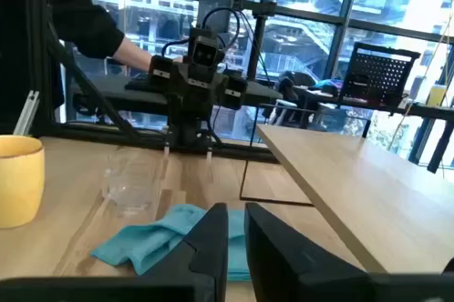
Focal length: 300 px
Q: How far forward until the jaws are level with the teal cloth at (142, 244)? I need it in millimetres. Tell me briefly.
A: Estimated 206 millimetres.
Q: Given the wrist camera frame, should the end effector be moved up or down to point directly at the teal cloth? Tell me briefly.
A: Shift down, then it points at the teal cloth.
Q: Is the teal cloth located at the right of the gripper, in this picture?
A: no
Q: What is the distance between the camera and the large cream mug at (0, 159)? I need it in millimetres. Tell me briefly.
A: 332 millimetres from the camera.
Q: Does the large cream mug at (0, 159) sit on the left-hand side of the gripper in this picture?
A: yes
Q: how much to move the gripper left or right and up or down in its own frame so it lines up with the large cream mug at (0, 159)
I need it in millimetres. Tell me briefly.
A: Go 251 millimetres to the left and 56 millimetres down.
